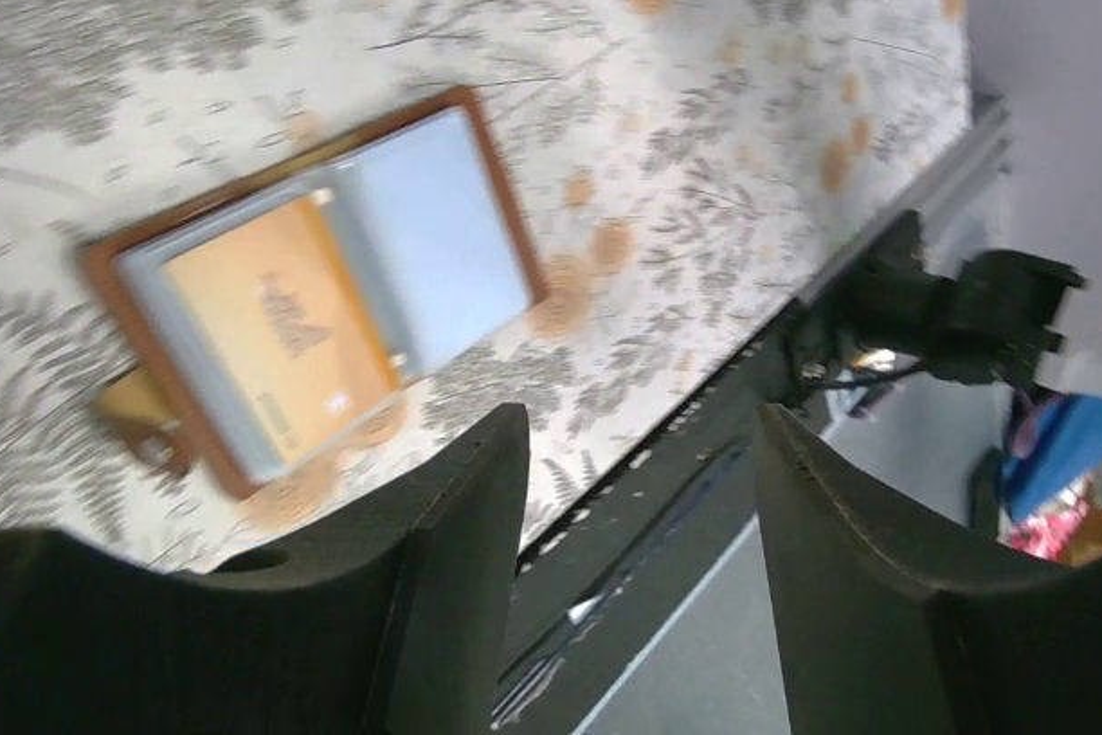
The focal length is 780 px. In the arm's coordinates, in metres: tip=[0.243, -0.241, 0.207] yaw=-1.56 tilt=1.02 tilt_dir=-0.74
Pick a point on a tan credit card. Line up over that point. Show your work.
Tan credit card: pixel (272, 332)
Where the gripper would land: (263, 295)
Gap right in the picture ≈ 0.002 m
Gap up in the picture ≈ -0.013 m
Picture right, in the arm's axes = (cos(yaw), sin(yaw)) = (cos(-1.56), sin(-1.56)) = (0.011, -1.000)
Picture up, in the arm's axes = (-sin(yaw), cos(yaw)) = (1.000, 0.011)
Move = gap right · picture right + gap up · picture up = 0.002 · (0.011, -1.000) + (-0.013) · (1.000, 0.011) = (-0.013, -0.002) m
New position = tip + move = (0.243, -0.241) + (-0.013, -0.002) = (0.230, -0.243) m
Distance to move = √((-0.013)² + (-0.002)²) = 0.013 m
Lined up to begin with (within 0.02 m)? 0.013 < 0.02, so yes
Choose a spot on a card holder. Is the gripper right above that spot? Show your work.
Card holder: pixel (312, 294)
Where the gripper would land: (263, 295)
Gap right in the picture ≈ 0.017 m
Gap up in the picture ≈ -0.001 m
Picture right, in the arm's axes = (cos(yaw), sin(yaw)) = (cos(-1.56), sin(-1.56)) = (0.011, -1.000)
Picture up, in the arm's axes = (-sin(yaw), cos(yaw)) = (1.000, 0.011)
Move = gap right · picture right + gap up · picture up = 0.017 · (0.011, -1.000) + (-0.001) · (1.000, 0.011) = (-0.001, -0.017) m
New position = tip + move = (0.243, -0.241) + (-0.001, -0.017) = (0.242, -0.258) m
Distance to move = √((-0.001)² + (-0.017)²) = 0.017 m
Lined up (within 0.02 m)? 0.017 < 0.02, so yes
